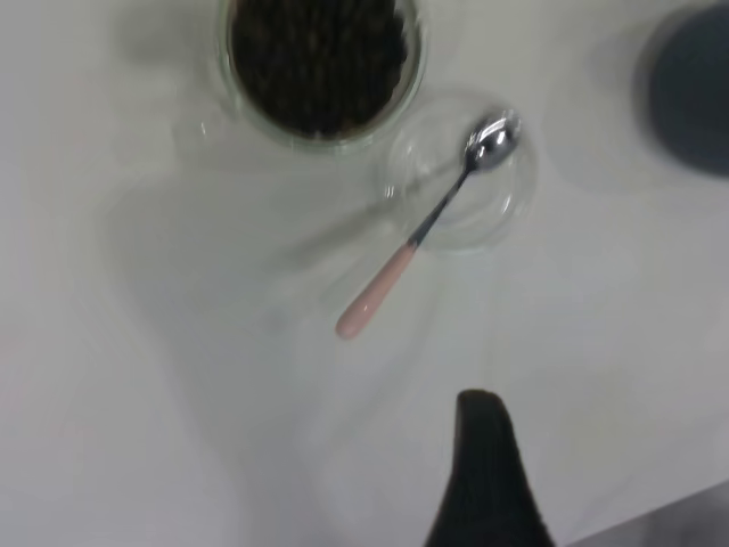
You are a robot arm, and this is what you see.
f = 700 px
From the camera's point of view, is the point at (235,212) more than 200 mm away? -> yes
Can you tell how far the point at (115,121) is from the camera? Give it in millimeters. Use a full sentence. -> The camera sees the point at (115,121) at a depth of 362 mm.
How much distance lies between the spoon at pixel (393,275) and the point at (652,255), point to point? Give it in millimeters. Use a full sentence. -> Measured in 3D, the distance from the spoon at pixel (393,275) to the point at (652,255) is 161 mm.
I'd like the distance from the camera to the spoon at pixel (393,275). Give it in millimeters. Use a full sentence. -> The range from the camera to the spoon at pixel (393,275) is 411 mm.
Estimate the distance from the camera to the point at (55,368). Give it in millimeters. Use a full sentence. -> As far as I can tell, the point at (55,368) is 395 mm from the camera.
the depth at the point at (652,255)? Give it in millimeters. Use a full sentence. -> The point at (652,255) lies at roughly 433 mm from the camera.
